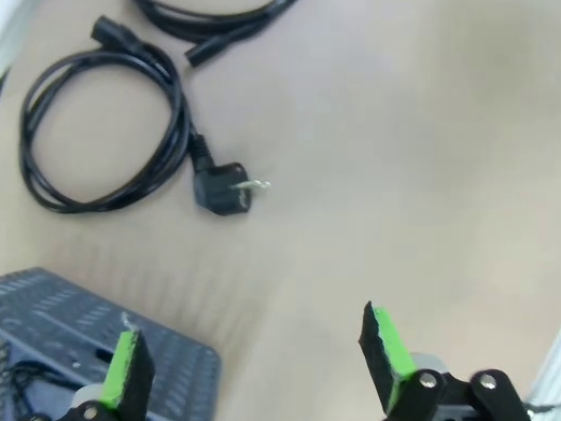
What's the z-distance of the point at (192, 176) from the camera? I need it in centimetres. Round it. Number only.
30
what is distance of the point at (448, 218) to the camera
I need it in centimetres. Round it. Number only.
31
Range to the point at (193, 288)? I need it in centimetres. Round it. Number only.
31
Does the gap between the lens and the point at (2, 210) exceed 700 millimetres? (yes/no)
No
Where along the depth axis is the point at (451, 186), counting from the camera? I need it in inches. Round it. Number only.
12
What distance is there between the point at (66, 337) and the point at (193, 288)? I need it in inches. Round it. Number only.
5
